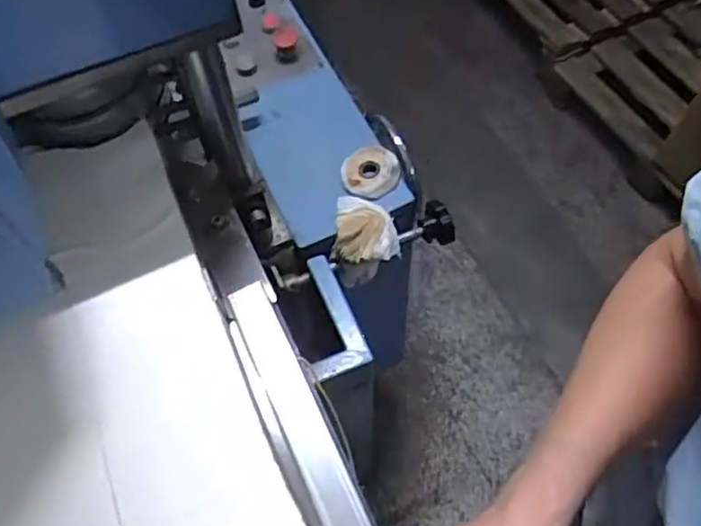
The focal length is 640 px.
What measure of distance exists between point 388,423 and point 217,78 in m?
0.977

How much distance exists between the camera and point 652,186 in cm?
151.6

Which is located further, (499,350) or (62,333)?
(499,350)

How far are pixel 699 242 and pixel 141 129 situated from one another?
0.476 meters

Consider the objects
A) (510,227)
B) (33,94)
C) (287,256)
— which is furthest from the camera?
(510,227)

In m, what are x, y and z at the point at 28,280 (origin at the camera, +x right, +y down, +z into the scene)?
(-0.258, 0.014, 0.516)

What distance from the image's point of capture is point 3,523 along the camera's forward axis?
448 millimetres

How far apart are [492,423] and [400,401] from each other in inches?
7.74

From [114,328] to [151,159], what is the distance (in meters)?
0.165

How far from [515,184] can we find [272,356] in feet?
3.601

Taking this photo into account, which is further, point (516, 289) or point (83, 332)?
point (516, 289)

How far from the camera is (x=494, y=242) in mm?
1545

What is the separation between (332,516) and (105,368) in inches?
8.51

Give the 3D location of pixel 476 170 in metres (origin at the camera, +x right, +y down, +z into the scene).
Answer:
(0.297, -0.218, 1.512)

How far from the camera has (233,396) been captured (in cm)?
51.6

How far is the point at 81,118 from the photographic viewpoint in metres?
0.591

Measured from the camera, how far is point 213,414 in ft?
1.675

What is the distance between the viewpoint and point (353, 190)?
2.645 ft

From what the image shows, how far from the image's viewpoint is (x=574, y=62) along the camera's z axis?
1.581 meters

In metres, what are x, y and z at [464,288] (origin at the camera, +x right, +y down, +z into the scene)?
(0.261, 0.058, 1.480)

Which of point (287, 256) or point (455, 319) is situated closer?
point (287, 256)

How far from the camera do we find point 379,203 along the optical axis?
0.792 m

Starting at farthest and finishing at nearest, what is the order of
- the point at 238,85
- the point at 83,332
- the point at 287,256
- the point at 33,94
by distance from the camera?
the point at 238,85 → the point at 287,256 → the point at 83,332 → the point at 33,94
